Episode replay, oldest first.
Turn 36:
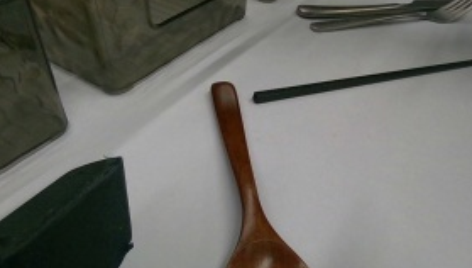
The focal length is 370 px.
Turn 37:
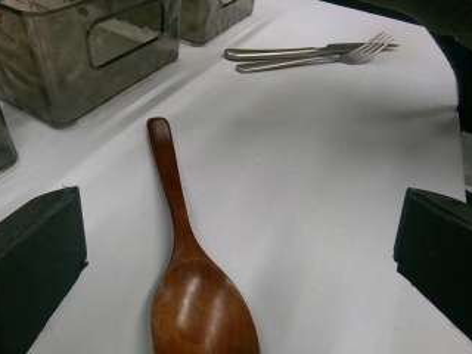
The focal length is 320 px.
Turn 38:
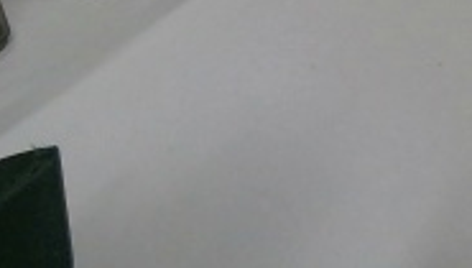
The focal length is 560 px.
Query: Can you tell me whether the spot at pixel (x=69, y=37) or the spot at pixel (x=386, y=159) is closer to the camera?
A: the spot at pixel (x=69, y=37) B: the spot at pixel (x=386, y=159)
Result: B: the spot at pixel (x=386, y=159)
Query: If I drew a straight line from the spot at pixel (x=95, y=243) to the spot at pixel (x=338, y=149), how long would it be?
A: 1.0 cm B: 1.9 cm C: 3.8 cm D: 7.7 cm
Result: D: 7.7 cm
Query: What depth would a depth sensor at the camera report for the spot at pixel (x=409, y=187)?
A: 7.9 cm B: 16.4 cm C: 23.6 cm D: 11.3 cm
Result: B: 16.4 cm
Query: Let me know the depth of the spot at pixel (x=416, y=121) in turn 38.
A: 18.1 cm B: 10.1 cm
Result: A: 18.1 cm
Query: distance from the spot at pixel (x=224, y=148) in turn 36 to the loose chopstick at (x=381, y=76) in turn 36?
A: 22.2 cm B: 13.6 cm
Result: B: 13.6 cm
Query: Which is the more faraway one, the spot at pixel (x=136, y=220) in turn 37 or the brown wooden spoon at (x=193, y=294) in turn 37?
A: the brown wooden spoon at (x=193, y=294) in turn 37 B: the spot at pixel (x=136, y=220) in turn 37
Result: B: the spot at pixel (x=136, y=220) in turn 37
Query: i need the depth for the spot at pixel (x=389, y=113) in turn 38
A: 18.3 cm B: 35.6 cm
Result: A: 18.3 cm
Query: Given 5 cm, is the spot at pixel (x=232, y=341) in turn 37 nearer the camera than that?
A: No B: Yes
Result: A: No
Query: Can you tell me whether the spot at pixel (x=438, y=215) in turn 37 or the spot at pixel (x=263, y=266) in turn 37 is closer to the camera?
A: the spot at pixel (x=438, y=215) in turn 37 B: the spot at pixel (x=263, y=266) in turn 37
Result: A: the spot at pixel (x=438, y=215) in turn 37
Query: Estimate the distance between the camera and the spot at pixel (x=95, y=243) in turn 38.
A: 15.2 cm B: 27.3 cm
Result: A: 15.2 cm
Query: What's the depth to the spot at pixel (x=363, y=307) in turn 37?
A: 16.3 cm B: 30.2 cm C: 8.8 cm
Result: A: 16.3 cm
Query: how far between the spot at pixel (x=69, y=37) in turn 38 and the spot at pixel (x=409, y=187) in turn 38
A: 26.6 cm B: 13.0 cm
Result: B: 13.0 cm
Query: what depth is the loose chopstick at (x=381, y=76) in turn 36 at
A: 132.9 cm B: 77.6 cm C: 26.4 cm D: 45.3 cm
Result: C: 26.4 cm
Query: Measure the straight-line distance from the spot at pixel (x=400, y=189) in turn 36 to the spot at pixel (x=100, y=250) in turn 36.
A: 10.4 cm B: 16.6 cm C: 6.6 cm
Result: B: 16.6 cm
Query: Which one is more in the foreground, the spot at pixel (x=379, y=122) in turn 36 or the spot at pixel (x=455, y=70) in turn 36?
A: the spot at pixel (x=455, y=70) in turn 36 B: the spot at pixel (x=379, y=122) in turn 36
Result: B: the spot at pixel (x=379, y=122) in turn 36
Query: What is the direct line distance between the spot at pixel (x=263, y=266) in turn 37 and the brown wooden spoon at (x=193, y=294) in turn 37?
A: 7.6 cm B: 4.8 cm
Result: B: 4.8 cm
